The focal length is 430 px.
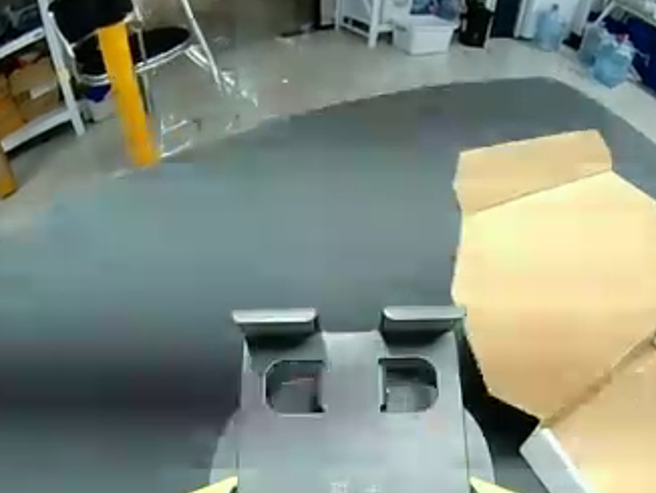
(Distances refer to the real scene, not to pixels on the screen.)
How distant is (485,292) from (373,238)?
0.171m

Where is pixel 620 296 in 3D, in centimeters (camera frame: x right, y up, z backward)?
(21.6, -2.8, -26.1)

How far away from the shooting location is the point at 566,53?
344.2 centimetres

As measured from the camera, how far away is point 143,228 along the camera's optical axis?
404mm

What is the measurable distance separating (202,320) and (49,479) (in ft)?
0.582

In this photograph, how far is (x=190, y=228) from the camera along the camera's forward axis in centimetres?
40.2

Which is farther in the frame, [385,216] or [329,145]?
[329,145]

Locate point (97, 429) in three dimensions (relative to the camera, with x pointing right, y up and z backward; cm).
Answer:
(-17.3, -12.5, -25.8)

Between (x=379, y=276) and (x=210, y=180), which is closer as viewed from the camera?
(x=379, y=276)

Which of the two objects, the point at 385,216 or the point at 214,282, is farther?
the point at 385,216

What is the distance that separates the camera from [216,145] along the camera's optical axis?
0.506 metres

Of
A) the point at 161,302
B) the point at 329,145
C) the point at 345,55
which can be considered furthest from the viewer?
the point at 345,55

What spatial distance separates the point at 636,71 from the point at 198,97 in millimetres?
3963

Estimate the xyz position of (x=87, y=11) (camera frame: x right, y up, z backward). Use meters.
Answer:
(-0.804, 0.837, -1.107)

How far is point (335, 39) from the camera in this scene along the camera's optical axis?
10.019 feet

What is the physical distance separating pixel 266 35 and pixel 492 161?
3411 millimetres

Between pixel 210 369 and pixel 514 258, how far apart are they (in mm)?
222

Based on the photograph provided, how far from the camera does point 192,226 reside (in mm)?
403

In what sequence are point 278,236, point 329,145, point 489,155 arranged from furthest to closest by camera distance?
point 329,145
point 278,236
point 489,155

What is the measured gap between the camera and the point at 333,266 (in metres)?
0.363

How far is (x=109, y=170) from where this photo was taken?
1.839 m

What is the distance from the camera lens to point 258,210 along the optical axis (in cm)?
41.7

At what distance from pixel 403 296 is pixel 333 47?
117.94 inches
